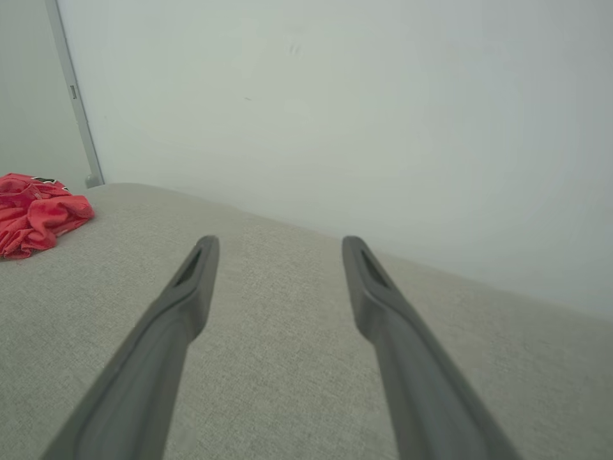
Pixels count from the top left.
distance from camera to the spot at pixel <200, 152>: 76 cm
camera range to the spot at pixel <499, 201>: 53 cm
depth reading for the spot at pixel <305, 23>: 54 cm
straight-line distance the spot at pixel <305, 23> to the spot at pixel <171, 32>: 33 cm
the spot at pixel <499, 201> → the spot at pixel <343, 206> length: 27 cm
foreground pick, the spot at pixel <128, 409> vs the spot at pixel <171, 32>: the spot at pixel <128, 409>
range delta the spot at pixel <88, 40> minus the spot at pixel <343, 206>: 11 cm
